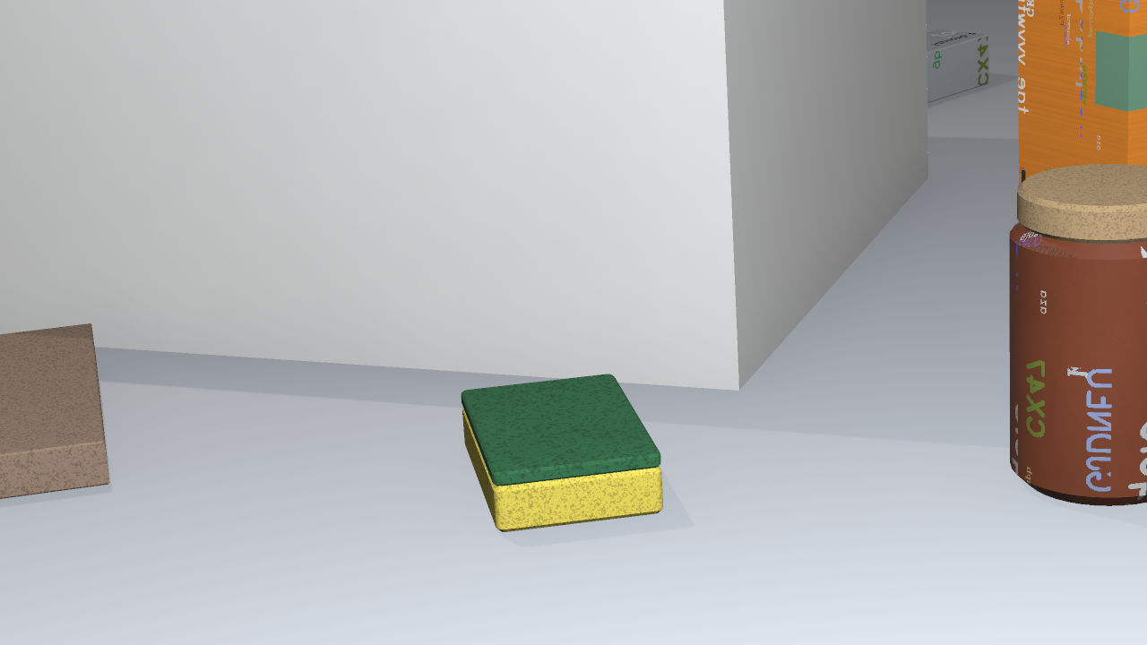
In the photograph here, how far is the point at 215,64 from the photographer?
1128 millimetres

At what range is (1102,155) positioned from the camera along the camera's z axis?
984mm

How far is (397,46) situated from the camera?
108.9cm

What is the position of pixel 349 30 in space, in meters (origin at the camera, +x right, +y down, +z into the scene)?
(-0.106, -0.138, 1.096)

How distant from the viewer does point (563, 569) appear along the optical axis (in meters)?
0.896

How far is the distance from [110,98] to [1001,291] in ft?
1.524

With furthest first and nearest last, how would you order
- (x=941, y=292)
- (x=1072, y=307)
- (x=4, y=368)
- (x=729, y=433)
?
1. (x=941, y=292)
2. (x=4, y=368)
3. (x=729, y=433)
4. (x=1072, y=307)

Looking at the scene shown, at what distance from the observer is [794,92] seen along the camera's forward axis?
114.1 centimetres

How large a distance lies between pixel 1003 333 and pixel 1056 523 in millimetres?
239

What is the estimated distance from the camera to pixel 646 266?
1.078m

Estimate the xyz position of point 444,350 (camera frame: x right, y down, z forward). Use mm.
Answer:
(-63, 14, 1131)

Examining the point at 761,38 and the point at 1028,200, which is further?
the point at 761,38

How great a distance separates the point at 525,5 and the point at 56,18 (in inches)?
9.93

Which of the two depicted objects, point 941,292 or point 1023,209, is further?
point 941,292

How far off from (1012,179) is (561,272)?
0.428 metres

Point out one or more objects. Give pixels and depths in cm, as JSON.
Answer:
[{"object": "sponge", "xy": [561, 452], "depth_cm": 94.3}]

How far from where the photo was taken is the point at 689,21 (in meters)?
1.034

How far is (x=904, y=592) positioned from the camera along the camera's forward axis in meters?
0.857
